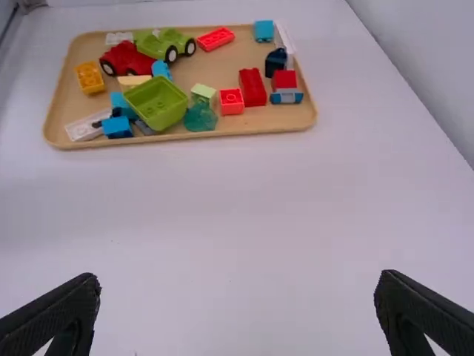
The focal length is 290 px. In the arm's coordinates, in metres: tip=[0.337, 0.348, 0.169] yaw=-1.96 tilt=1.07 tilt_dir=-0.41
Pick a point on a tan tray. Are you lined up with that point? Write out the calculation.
Tan tray: pixel (215, 68)
Spot straight below the gripper: (231, 351)
Error right in the picture ~ -0.033 m
Error up in the picture ~ 0.405 m
Picture right, in the arm's axes = (cos(yaw), sin(yaw)) = (cos(-1.96), sin(-1.96)) = (-0.379, -0.925)
Picture up, in the arm's axes = (-sin(yaw), cos(yaw)) = (0.925, -0.379)
Move = error right * picture right + error up * picture up = -0.033 * (-0.379, -0.925) + 0.405 * (0.925, -0.379) = (0.387, -0.123) m
Target = tip + move = (0.337, 0.348) + (0.387, -0.123) = (0.724, 0.225) m
Distance to move = sqrt(0.387**2 + (-0.123)**2) = 0.406 m
Lined up (within 0.02 m)? 0.406 >= 0.02, so no
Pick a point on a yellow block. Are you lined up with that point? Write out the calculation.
Yellow block: pixel (89, 77)
Spot straight below the gripper: (231, 351)
Error right in the picture ~ -0.215 m
Error up in the picture ~ 0.346 m
Picture right, in the arm's axes = (cos(yaw), sin(yaw)) = (cos(-1.96), sin(-1.96)) = (-0.379, -0.925)
Picture up, in the arm's axes = (-sin(yaw), cos(yaw)) = (0.925, -0.379)
Move = error right * picture right + error up * picture up = -0.215 * (-0.379, -0.925) + 0.346 * (0.925, -0.379) = (0.402, 0.068) m
Target = tip + move = (0.337, 0.348) + (0.402, 0.068) = (0.739, 0.416) m
Distance to move = sqrt(0.402**2 + 0.068**2) = 0.408 m
Lined up (within 0.02 m)? 0.408 >= 0.02, so no
